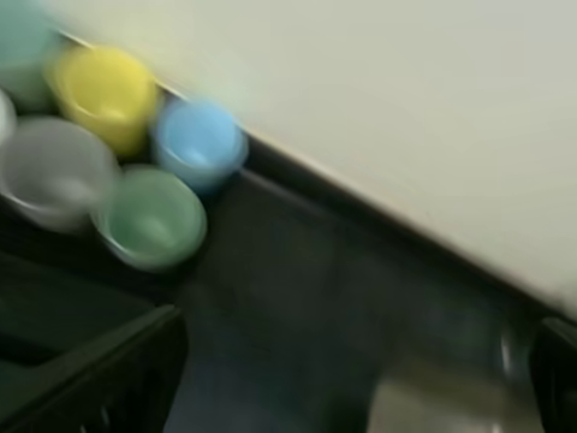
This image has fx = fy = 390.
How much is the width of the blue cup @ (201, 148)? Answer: Roughly 8.0 cm.
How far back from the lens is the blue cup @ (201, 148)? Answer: The blue cup @ (201, 148) sits about 36.4 cm away.
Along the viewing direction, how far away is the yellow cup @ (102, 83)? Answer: About 33.2 cm from the camera.
